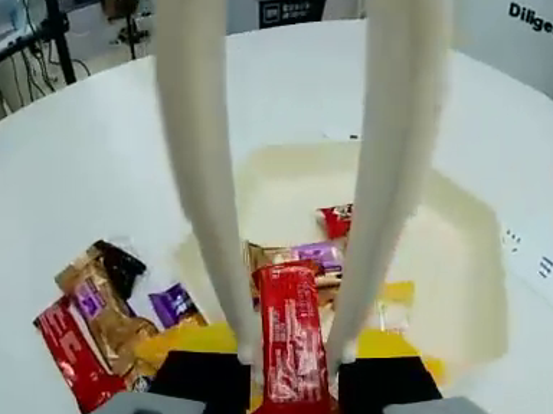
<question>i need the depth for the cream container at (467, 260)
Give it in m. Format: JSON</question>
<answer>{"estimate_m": 0.183}</answer>
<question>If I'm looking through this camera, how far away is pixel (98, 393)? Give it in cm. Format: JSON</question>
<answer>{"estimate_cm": 12.1}</answer>
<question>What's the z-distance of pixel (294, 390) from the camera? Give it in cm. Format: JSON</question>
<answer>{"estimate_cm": 9.6}</answer>
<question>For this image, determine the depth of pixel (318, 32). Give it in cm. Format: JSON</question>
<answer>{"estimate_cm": 64.3}</answer>
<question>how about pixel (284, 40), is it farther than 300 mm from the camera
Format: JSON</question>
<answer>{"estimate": true}</answer>
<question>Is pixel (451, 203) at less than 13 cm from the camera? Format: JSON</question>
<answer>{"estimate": false}</answer>
